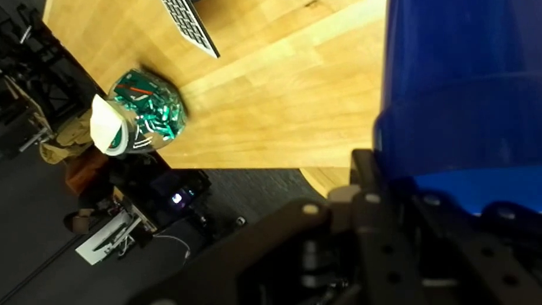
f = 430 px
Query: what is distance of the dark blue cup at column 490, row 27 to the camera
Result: 12 cm
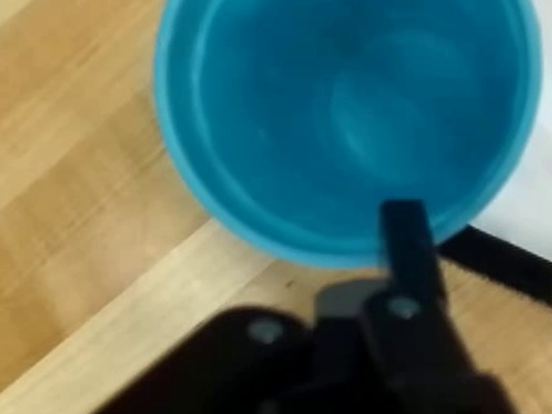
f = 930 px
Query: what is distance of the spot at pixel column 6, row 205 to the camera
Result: 35 cm
